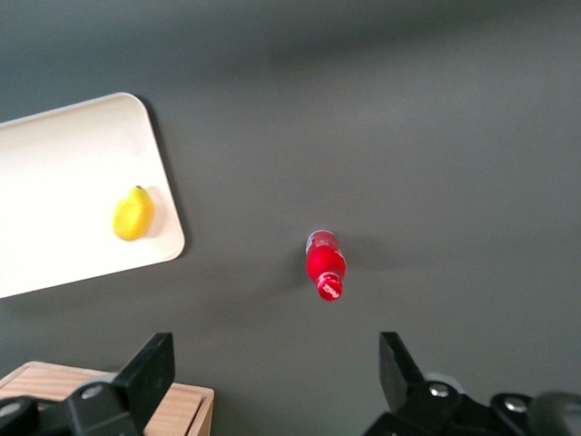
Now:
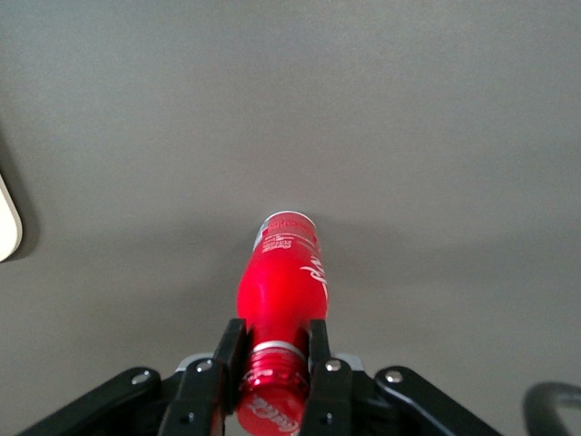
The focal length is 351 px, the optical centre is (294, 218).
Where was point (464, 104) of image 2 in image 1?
[410, 176]
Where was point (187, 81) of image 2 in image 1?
[274, 167]
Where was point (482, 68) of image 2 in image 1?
[418, 159]
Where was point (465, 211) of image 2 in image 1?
[415, 229]
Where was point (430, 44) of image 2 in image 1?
[392, 149]
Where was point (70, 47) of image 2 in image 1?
[218, 152]
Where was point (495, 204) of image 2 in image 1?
[430, 226]
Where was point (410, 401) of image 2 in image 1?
on the gripper
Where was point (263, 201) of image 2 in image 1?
[310, 225]
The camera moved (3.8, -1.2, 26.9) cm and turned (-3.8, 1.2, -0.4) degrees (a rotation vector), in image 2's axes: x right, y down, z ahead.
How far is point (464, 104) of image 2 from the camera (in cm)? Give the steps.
Same point in image 1: (410, 176)
Lens distortion: small
With the camera's turn undone = (410, 176) rotated by (3.8, -1.2, 0.4) degrees = (403, 153)
Shift in x = 403 − 464 = -61 px
Pixels from centre = 403 − 294 = 109 px
Depth = (focal length × move right − pixels from centre × move ahead) / shift = (351 × 3.8 − 109 × 26.9) / (-61) = (1333.8 − 2932.1) / (-61) = -1598.3 / (-61) = 26.2 cm
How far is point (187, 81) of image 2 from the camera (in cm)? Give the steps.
Same point in image 1: (274, 167)
Lens distortion: small
With the camera's turn undone = (274, 167) rotated by (3.8, -1.2, 0.4) degrees = (267, 143)
Shift in x = 267 − 187 = 80 px
Pixels from centre = 267 − 294 = -27 px
Depth = (focal length × move right − pixels from centre × move ahead) / shift = (351 × 3.8 − (-27) × 26.9) / 80 = (1333.8 − (-726.3)) / 80 = 2060.1 / 80 = 25.8 cm
